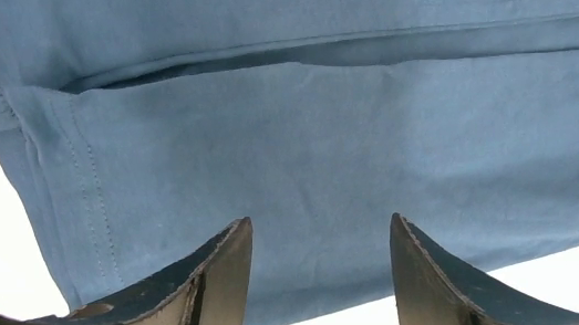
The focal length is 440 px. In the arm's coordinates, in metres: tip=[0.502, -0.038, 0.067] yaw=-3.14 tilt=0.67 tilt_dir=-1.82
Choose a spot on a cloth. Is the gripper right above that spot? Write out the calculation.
Cloth: at (313, 73)
Spot straight below the gripper: (299, 189)
Error right in the picture ≈ 0.007 m
Error up in the picture ≈ 0.052 m
Picture right, in the arm's axes = (cos(yaw), sin(yaw)) = (cos(-3.14), sin(-3.14)) = (-1.000, -0.002)
Picture up, in the arm's axes = (-sin(yaw), cos(yaw)) = (0.002, -1.000)
Move = error right × picture right + error up × picture up = 0.007 × (-1.000, -0.002) + 0.052 × (0.002, -1.000) = (-0.007, -0.052) m
New position = tip + move = (0.502, -0.038) + (-0.007, -0.052) = (0.495, -0.090) m
Distance to move = √((-0.007)² + (-0.052)²) = 0.052 m
Lined up (within 0.02 m)? 0.052 ≥ 0.02, so no
